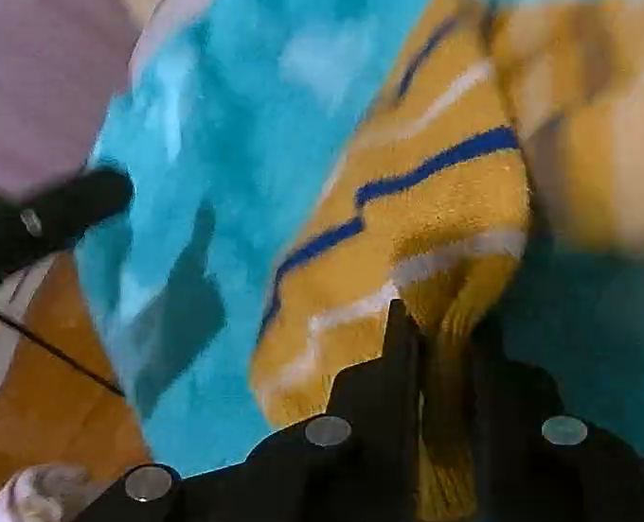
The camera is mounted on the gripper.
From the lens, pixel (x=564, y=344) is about 13.3 cm away.
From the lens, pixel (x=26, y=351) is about 193.8 cm away.
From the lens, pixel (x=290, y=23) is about 22.2 cm away.
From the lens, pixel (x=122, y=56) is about 163.1 cm away.
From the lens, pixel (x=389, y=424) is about 8.6 cm away.
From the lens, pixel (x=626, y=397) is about 12.0 cm away.
